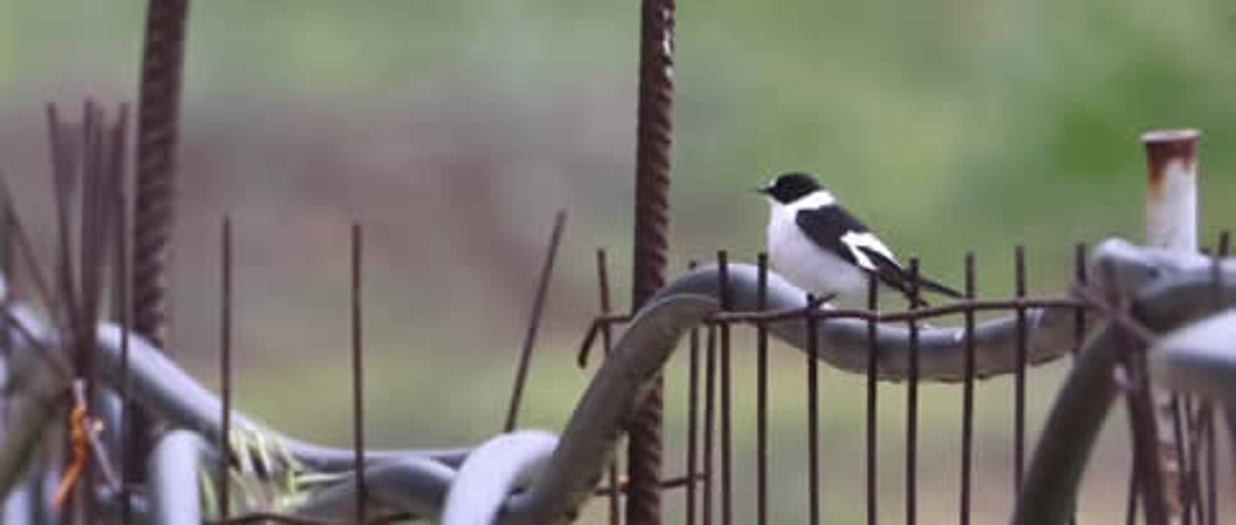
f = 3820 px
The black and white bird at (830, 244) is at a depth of 2.17 metres.
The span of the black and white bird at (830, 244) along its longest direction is 0.13 metres.
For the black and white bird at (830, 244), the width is 0.05 metres.
